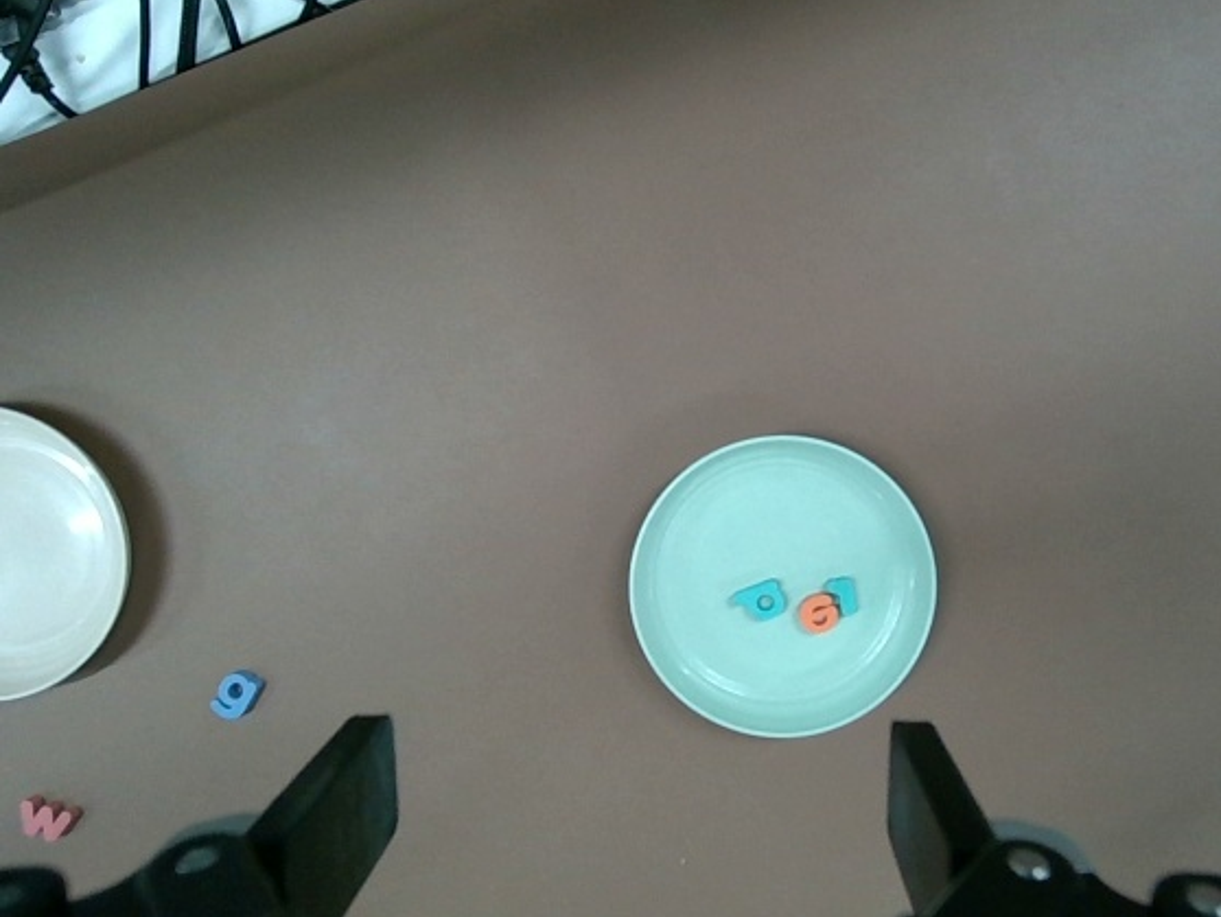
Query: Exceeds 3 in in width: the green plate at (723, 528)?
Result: Yes.
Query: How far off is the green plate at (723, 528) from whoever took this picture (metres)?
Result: Maybe 0.567 m.
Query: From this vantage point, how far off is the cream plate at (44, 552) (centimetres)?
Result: 57.5 cm from the camera.
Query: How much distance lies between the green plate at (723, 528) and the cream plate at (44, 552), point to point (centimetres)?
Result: approx 46.5 cm
